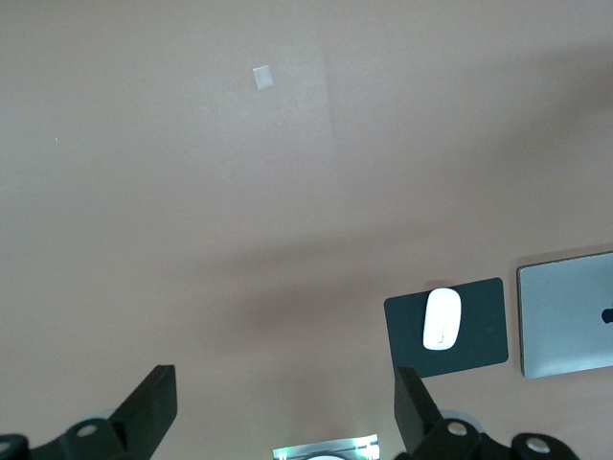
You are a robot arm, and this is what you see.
<question>For the mouse located at x=443, y=309, is its width over 1 in?</question>
<answer>Yes</answer>
<question>How far is the mouse located at x=443, y=309 from where the picture was taken?</question>
<answer>Roughly 24.6 in</answer>
